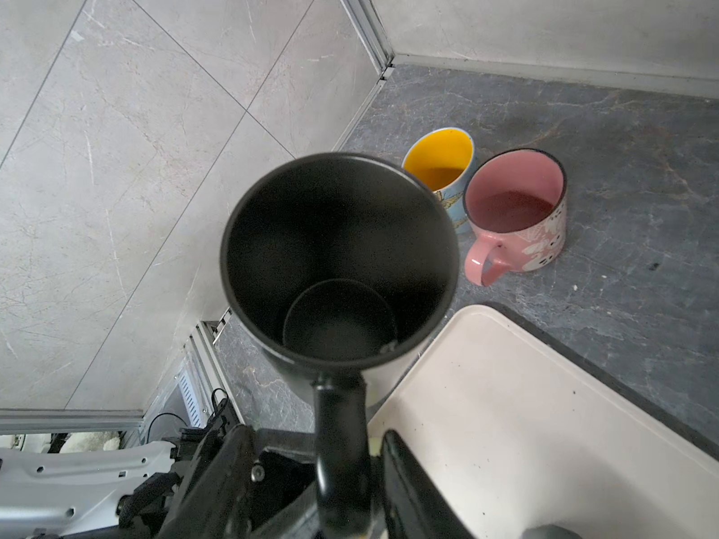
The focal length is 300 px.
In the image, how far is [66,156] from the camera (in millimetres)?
407

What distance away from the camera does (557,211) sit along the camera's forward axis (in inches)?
12.09

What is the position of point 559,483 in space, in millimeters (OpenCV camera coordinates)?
(191, 196, 330)

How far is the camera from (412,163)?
0.409 m

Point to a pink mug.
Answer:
[519,219]

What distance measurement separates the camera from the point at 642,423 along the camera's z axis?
0.318 meters

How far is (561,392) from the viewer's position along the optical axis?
351 mm

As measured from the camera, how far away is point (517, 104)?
48.2 cm

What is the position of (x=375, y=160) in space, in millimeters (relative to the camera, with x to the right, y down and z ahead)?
(4, -35, 105)

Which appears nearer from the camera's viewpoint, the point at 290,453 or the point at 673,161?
the point at 290,453

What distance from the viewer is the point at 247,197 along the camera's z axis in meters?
0.095

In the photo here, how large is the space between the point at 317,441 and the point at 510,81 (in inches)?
22.34

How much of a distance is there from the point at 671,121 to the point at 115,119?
0.727 meters

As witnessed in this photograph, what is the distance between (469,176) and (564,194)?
93 mm

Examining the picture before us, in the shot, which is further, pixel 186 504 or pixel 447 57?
pixel 447 57

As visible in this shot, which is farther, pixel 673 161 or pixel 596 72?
pixel 596 72

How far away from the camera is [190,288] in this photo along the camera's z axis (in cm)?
65.0

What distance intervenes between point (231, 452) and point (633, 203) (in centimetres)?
46.1
